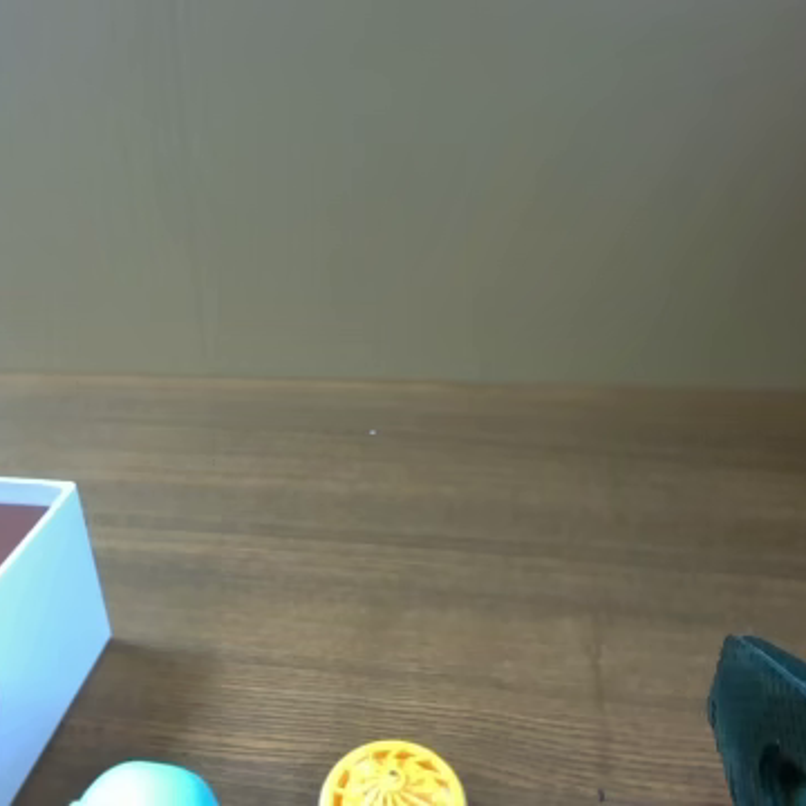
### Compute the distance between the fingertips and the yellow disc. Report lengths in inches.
My estimate: 7.8in.

